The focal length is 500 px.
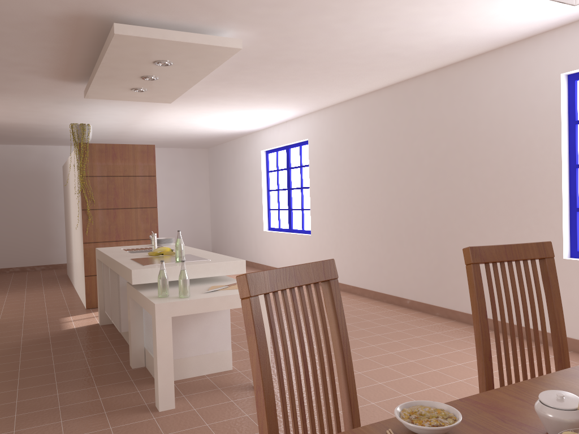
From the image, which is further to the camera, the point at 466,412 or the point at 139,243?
the point at 139,243

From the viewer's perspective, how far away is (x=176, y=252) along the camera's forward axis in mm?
3710

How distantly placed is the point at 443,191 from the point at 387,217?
941 mm

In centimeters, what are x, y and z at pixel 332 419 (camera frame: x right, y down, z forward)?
(24, 113, 280)

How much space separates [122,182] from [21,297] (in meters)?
2.41

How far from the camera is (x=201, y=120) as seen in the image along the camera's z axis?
7.65 m

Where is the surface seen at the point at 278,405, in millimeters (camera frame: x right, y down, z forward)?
(-66, 1134, 3014)

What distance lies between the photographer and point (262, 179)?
896 cm

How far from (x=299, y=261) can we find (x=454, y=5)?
5.02 m

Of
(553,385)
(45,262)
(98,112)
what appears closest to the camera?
(553,385)

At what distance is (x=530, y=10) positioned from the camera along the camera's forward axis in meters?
3.48

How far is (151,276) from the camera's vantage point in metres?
3.41

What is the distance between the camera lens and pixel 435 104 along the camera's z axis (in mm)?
5074

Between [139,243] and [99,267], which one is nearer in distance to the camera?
[99,267]

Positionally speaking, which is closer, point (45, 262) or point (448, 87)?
point (448, 87)

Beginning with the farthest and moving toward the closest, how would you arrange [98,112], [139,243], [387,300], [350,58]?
[98,112] > [139,243] > [387,300] > [350,58]

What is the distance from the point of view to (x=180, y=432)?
2695 mm

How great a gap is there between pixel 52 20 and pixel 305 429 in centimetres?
327

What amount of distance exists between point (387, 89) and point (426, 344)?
9.74 ft

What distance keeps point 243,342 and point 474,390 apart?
2.01 meters

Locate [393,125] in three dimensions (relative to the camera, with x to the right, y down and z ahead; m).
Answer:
(1.17, -1.03, 5.67)

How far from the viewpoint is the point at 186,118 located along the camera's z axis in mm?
7405

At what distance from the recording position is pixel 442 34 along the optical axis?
3.93 metres
